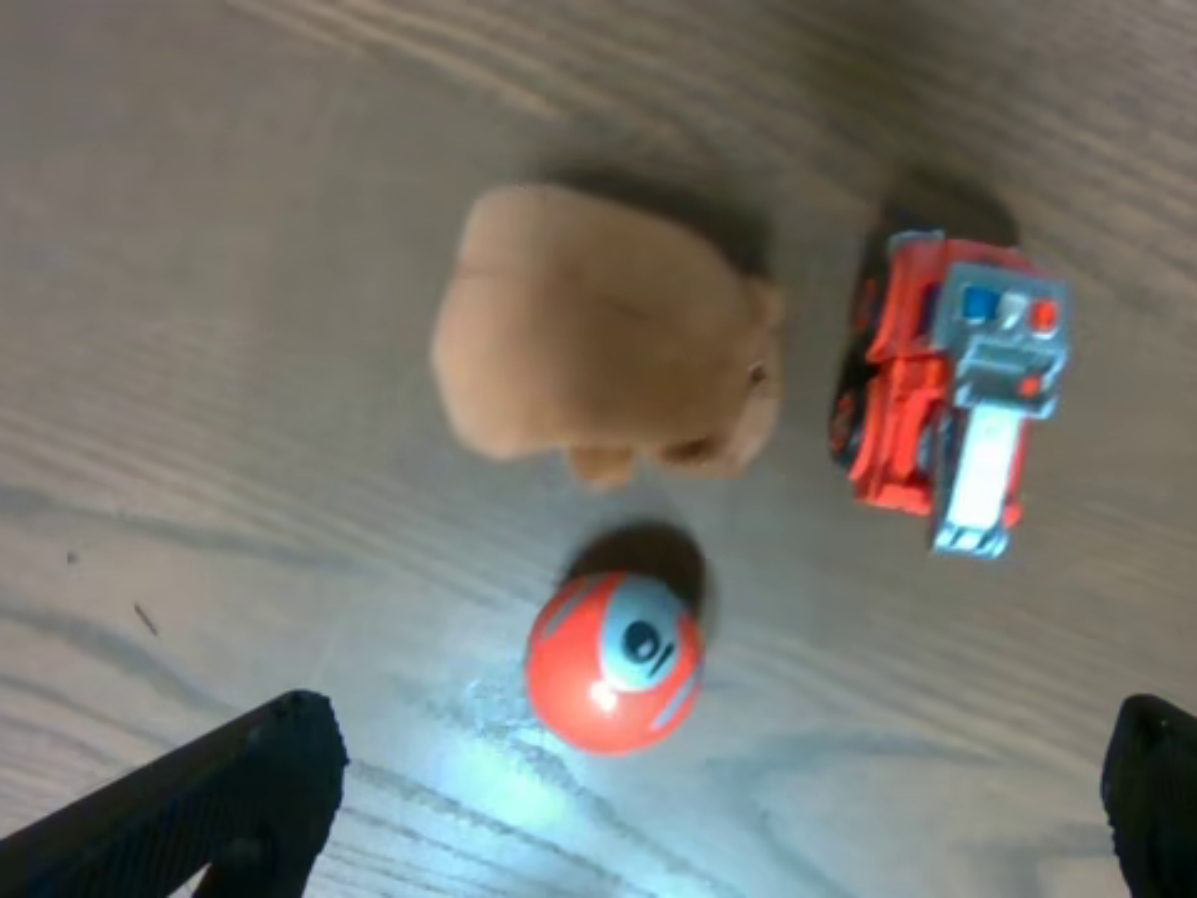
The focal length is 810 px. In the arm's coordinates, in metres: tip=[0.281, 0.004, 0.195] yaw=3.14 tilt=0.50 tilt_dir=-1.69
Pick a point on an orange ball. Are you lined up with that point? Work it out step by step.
Orange ball: pixel (614, 637)
Spot straight below the gripper: (670, 562)
Offset right in the image ≈ -0.017 m
Offset up in the image ≈ -0.017 m
Image right, in the arm's axes = (cos(yaw), sin(yaw)) = (cos(3.14), sin(3.14)) = (-1.000, 0.002)
Image up, in the arm's axes = (-sin(yaw), cos(yaw)) = (-0.002, -1.000)
Move = offset right × image right + offset up × image up = -0.017 × (-1.000, 0.002) + (-0.017) × (-0.002, -1.000) = (0.017, 0.017) m
Target = tip + move = (0.281, 0.004) + (0.017, 0.017) = (0.298, 0.021) m
Length of the move = √(0.017² + 0.017²) = 0.024 m
Lined up (within 0.02 m)? 0.024 ≥ 0.02, so no
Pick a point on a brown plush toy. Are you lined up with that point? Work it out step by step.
Brown plush toy: pixel (609, 360)
Spot straight below the gripper: (670, 562)
Offset right in the image ≈ -0.018 m
Offset up in the image ≈ 0.062 m
Image right, in the arm's axes = (cos(yaw), sin(yaw)) = (cos(3.14), sin(3.14)) = (-1.000, 0.002)
Image up, in the arm's axes = (-sin(yaw), cos(yaw)) = (-0.002, -1.000)
Move = offset right × image right + offset up × image up = -0.018 × (-1.000, 0.002) + 0.062 × (-0.002, -1.000) = (0.018, -0.062) m
Target = tip + move = (0.281, 0.004) + (0.018, -0.062) = (0.299, -0.058) m
Length of the move = √(0.018² + (-0.062)²) = 0.065 m
Lined up (within 0.02 m)? 0.065 ≥ 0.02, so no
